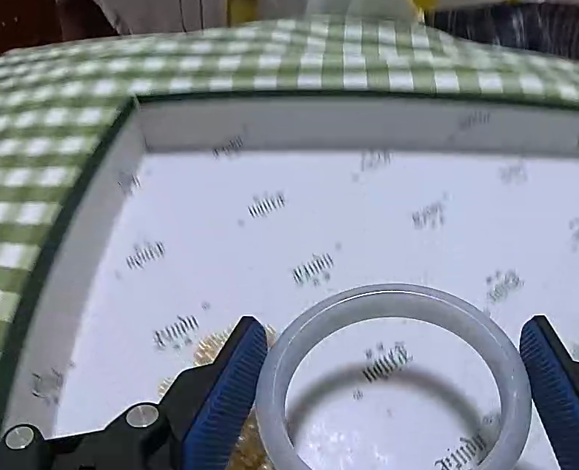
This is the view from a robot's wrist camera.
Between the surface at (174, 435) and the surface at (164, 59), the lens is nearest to the surface at (174, 435).
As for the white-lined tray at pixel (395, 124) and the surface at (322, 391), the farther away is the white-lined tray at pixel (395, 124).
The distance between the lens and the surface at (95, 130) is 26.1 centimeters.
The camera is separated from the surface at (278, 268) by 18.1 centimeters.
